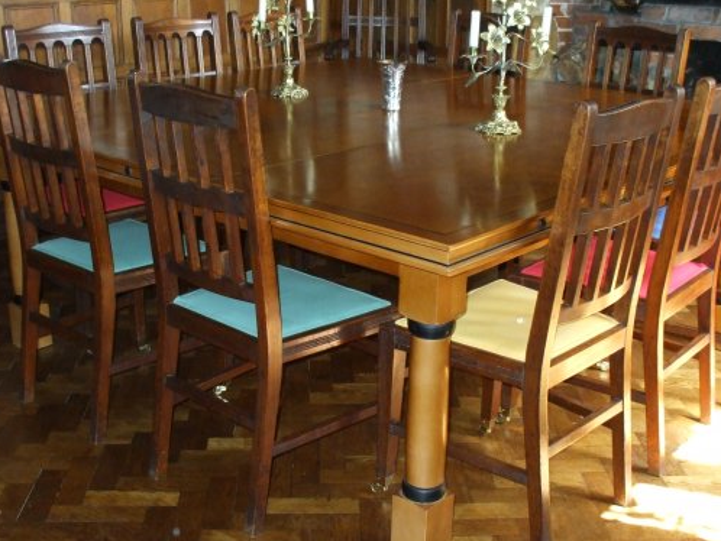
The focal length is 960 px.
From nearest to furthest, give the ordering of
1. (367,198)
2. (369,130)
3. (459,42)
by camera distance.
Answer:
(367,198)
(369,130)
(459,42)

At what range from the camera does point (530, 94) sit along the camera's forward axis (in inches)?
129

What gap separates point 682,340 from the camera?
8.98ft

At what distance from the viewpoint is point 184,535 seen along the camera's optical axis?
2.20m

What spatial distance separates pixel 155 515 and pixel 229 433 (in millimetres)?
427

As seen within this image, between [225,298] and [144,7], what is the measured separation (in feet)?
8.72

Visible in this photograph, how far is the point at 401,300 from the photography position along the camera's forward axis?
1.97 metres

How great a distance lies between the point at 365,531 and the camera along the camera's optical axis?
2.23m

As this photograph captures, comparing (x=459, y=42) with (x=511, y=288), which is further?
(x=459, y=42)

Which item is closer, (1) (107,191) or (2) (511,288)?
(2) (511,288)

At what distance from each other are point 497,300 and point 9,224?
1.60 meters

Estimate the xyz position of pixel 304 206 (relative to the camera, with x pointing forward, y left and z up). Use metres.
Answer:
(2.04, 0.12, 0.14)

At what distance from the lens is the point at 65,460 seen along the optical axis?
8.23 feet

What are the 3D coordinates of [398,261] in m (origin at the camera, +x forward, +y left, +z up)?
(1.90, -0.08, 0.02)

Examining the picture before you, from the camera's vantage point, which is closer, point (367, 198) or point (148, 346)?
point (367, 198)

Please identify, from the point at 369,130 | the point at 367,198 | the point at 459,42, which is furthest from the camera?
the point at 459,42

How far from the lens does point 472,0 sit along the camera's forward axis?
198 inches

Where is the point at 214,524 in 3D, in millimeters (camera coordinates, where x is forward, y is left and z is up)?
(2248, 343, -599)

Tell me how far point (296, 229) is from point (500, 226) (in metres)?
0.44

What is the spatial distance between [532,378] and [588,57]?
1798mm

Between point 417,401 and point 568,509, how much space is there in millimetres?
573

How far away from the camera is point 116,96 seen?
3.18 meters

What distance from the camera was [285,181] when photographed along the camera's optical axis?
2213 millimetres
